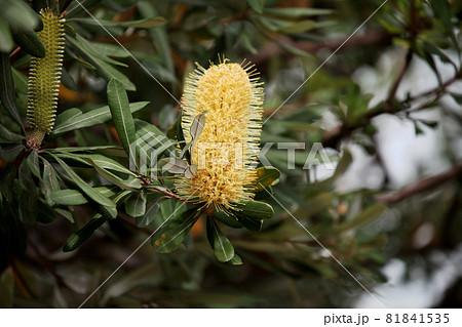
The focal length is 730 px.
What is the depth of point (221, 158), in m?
0.527
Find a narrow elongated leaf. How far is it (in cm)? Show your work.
Pixel: (87, 118)
Endpoints: (54, 125), (148, 103)
Apparent size = sqrt((148 - 54)^2 + (125 - 103)^2) = 97 px
Actual size ≈ 7.3 cm
Distance from the camera = focal length * actual size / apparent size = 730 * 7.3 / 97 = 54.9 cm
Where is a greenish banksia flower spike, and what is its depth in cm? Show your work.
Pixel: (45, 78)
Endpoints: (36, 147), (54, 12)
Apparent size = sqrt((54 - 36)^2 + (147 - 12)^2) = 136 px
Actual size ≈ 9.9 cm
Distance from the camera = focal length * actual size / apparent size = 730 * 9.9 / 136 = 53.1 cm
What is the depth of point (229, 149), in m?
0.528
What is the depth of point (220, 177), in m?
0.530
